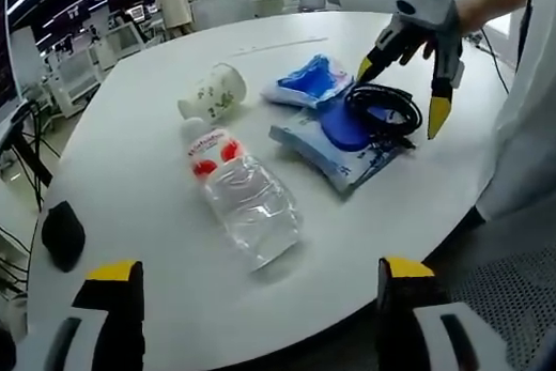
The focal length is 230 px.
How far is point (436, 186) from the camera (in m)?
0.188
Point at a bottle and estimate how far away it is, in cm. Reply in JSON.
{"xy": [249, 200], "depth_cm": 16.3}
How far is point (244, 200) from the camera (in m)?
0.163
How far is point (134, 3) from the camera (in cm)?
221.5
